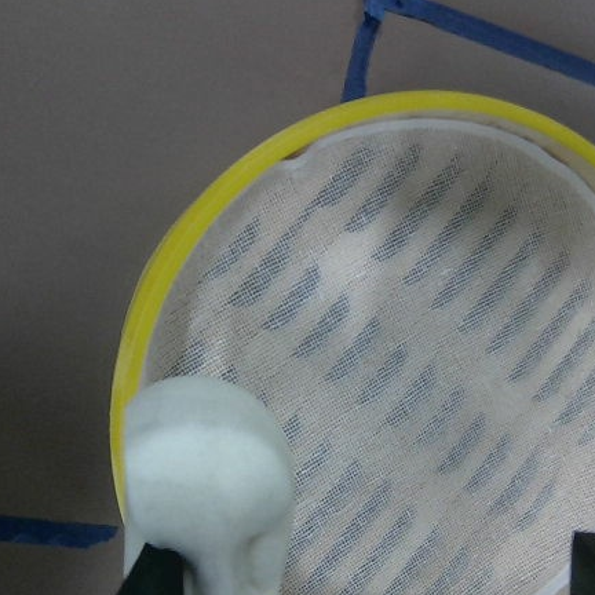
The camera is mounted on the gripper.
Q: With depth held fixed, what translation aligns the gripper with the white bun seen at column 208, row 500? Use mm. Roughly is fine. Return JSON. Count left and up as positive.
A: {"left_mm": 40, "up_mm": 16}
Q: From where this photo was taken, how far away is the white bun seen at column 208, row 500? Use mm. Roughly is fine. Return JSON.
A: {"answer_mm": 154}
